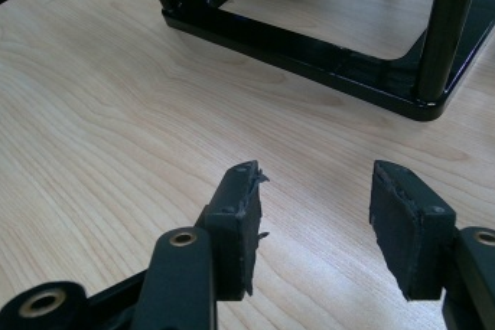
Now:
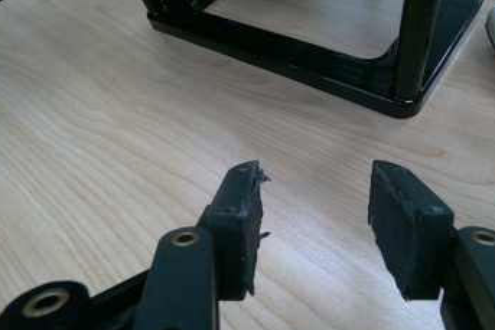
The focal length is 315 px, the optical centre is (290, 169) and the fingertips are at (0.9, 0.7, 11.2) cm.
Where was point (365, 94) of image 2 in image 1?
[386, 95]
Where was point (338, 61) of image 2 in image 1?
[357, 61]
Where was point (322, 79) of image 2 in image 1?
[340, 80]
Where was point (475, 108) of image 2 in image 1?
out of view
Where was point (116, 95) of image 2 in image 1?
[130, 92]
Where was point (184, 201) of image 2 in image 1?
[199, 200]
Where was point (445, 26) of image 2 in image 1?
[468, 27]
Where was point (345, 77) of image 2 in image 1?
[365, 77]
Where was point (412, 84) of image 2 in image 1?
[435, 86]
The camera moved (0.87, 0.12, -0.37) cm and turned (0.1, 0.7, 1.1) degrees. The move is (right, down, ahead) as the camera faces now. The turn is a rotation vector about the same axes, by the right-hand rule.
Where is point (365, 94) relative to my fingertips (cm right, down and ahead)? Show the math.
In image 1: (386, 95)
Lens distortion: small
With the camera's turn undone = (386, 95) rotated by (-0.1, -0.7, -1.1) degrees = (380, 94)
Shift in x = 380 − 365 = 15 px
Pixels from centre = 380 − 290 = 90 px
Depth = (focal length × move right − pixels from centre × move ahead) ÷ shift = (315 × 0.87 − 90 × (-0.37)) ÷ 15 = (274.05 − (-33.3)) ÷ 15 = 307.35 ÷ 15 = 20.5 cm
Right of the camera = (x − centre x) × depth ÷ focal length = (365 − 290) × 20.5 ÷ 315 = 4.9 cm
Down from the camera = (y − centre y) × depth ÷ focal length = (94 − 169) × 20.5 ÷ 315 = -4.9 cm
From the fingertips = (right, down, depth) − fingertips = (4.9, -4.9, 20.5) − (0.9, 0.7, 11.2) = (4.0, -5.6, 9.3) cm
If I closed now, would that point be between the fingertips? no
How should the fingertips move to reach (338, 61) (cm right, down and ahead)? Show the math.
In image 1: (357, 61)
Lens distortion: small
With the camera's turn undone = (357, 61) rotated by (-0.1, -0.7, -1.1) degrees = (351, 61)
Shift in x = 351 − 338 = 13 px
Pixels from centre = 351 − 290 = 61 px
Depth = (focal length × move right − pixels from centre × move ahead) ÷ shift = (315 × 0.87 − 61 × (-0.37)) ÷ 13 = (274.05 − (-22.57)) ÷ 13 = 296.62 ÷ 13 = 22.8 cm
Right of the camera = (x − centre x) × depth ÷ focal length = (338 − 290) × 22.8 ÷ 315 = 3.5 cm
Down from the camera = (y − centre y) × depth ÷ focal length = (61 − 169) × 22.8 ÷ 315 = -7.8 cm
From the fingertips = (right, down, depth) − fingertips = (3.5, -7.8, 22.8) − (0.9, 0.7, 11.2) = (2.6, -8.5, 11.6) cm
If I closed now, would that point be between the fingertips? no
